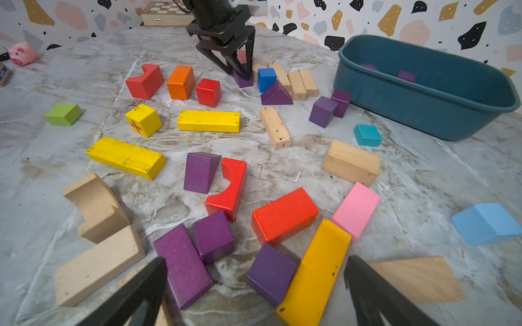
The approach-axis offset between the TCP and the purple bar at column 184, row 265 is 3.8 cm.
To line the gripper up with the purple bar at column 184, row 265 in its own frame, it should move 6.2 cm to the left and 5.3 cm down.
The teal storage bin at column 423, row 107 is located 32.6 cm from the end effector's fingertips.
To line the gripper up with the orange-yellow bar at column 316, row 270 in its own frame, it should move 4.8 cm to the right and 5.8 cm down.
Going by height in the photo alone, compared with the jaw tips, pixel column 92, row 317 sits lower.
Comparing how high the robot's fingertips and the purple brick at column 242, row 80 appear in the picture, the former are lower.
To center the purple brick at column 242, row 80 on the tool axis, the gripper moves 3.1 cm to the left and 6.0 cm up.
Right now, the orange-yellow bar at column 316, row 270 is 8.4 cm from the gripper tips.
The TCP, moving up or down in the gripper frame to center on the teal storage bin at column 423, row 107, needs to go 3.3 cm up.
